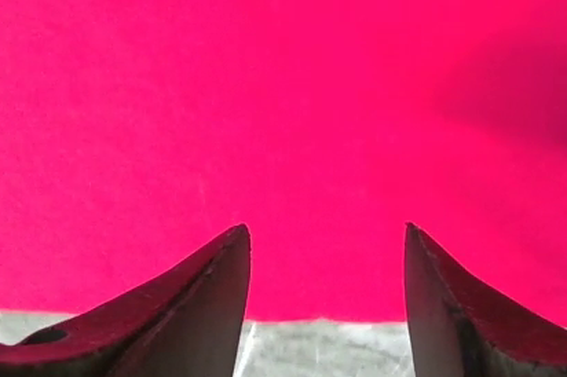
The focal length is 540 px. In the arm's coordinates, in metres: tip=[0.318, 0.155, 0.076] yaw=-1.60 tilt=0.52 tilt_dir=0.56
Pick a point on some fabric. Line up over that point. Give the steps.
Fabric: pixel (165, 46)
Spot straight below the gripper: (380, 156)
Gap right in the picture ~ -0.085 m
Gap up in the picture ~ 0.036 m
Picture right, in the arm's axes = (cos(yaw), sin(yaw)) = (cos(-1.60), sin(-1.60)) = (-0.029, -1.000)
Picture up, in the arm's axes = (-sin(yaw), cos(yaw)) = (1.000, -0.029)
Move = gap right * picture right + gap up * picture up = -0.085 * (-0.029, -1.000) + 0.036 * (1.000, -0.029) = (0.038, 0.084) m
New position = tip + move = (0.318, 0.155) + (0.038, 0.084) = (0.356, 0.239) m
Length of the move = sqrt(0.038**2 + 0.084**2) = 0.092 m
Lined up to begin with (within 0.02 m)? 0.092 >= 0.02, so no
